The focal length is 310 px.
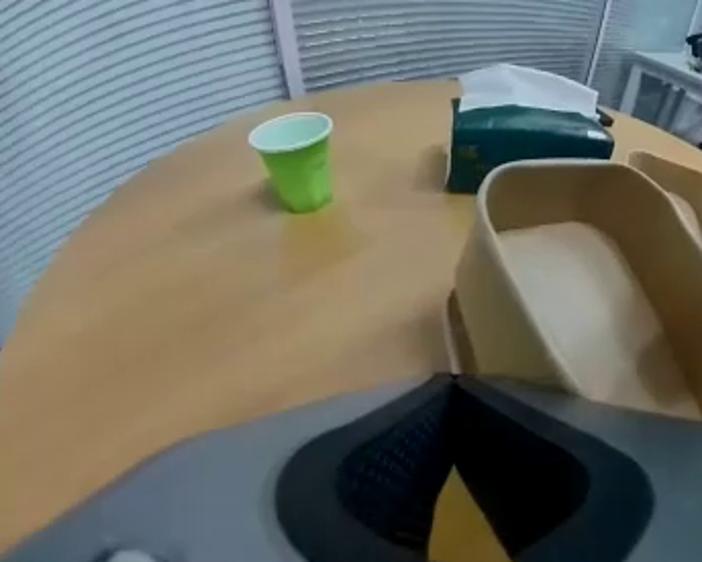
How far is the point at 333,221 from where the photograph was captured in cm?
28.6

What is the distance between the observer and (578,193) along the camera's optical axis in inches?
4.70

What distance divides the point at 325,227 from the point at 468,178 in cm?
14.2

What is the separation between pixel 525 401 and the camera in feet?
0.258

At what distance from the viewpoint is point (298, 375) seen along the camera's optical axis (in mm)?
201

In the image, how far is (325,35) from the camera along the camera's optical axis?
527 millimetres

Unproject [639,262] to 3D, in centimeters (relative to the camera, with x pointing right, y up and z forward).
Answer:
(14.6, 0.4, 11.4)

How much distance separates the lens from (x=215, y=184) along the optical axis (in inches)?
14.10

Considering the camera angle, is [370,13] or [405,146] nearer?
[405,146]

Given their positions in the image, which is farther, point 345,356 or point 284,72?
point 284,72

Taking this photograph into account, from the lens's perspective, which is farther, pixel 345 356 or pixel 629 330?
pixel 345 356

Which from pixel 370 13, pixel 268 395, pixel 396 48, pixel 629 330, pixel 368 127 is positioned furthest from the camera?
pixel 396 48

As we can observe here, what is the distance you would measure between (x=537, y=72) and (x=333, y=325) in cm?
30.6

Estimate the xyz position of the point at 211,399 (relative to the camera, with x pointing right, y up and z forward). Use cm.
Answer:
(-9.1, -7.6, 20.0)

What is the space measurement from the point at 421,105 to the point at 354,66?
26.5 cm

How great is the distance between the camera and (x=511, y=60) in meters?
0.667

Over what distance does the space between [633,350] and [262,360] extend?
21.7cm

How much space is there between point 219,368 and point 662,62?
63.93 inches

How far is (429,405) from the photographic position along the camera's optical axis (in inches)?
3.64

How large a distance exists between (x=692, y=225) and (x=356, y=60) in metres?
0.686

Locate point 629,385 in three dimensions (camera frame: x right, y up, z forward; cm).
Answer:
(12.4, -5.6, 10.5)

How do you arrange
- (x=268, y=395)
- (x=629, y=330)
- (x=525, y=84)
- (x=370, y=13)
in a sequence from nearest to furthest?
1. (x=629, y=330)
2. (x=268, y=395)
3. (x=525, y=84)
4. (x=370, y=13)

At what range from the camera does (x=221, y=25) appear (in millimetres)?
456
